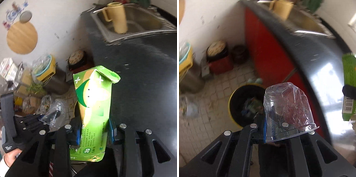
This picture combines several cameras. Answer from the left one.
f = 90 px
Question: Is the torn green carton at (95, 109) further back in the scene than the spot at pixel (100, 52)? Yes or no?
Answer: No.

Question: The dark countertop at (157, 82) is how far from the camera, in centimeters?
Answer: About 16.3 centimeters.

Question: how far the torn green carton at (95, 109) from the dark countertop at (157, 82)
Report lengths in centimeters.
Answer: About 18.4 centimeters.

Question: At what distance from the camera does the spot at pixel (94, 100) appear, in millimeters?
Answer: About 93 millimeters.

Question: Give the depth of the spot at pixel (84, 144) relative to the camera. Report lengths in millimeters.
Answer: About 81 millimeters.

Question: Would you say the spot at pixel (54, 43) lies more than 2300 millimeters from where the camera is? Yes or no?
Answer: No.

